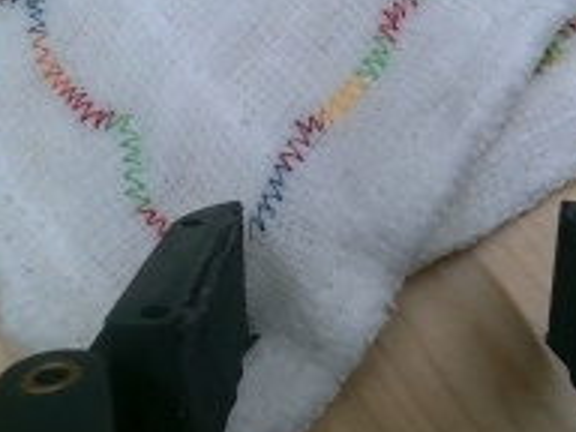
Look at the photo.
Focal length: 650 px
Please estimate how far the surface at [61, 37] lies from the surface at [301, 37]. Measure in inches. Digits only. 1.6
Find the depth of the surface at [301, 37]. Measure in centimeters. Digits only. 11.1
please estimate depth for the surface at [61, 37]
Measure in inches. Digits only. 4.5
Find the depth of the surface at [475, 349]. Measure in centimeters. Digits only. 10.9
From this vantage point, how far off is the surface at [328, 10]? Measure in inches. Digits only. 4.4
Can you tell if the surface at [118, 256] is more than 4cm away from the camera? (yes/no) Yes
